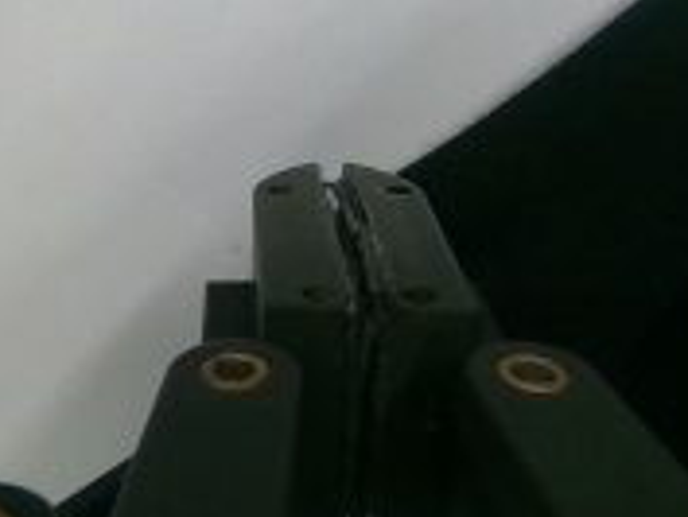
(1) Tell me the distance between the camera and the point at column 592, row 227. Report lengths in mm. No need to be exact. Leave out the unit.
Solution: 132
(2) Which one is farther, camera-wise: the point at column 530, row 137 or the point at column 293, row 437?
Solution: point at column 530, row 137
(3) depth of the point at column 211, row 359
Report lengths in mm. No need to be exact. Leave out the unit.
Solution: 78
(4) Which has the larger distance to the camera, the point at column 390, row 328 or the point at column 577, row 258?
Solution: point at column 577, row 258
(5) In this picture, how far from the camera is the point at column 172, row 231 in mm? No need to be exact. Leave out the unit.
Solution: 149
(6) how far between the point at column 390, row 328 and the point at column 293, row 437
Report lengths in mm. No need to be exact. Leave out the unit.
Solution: 19
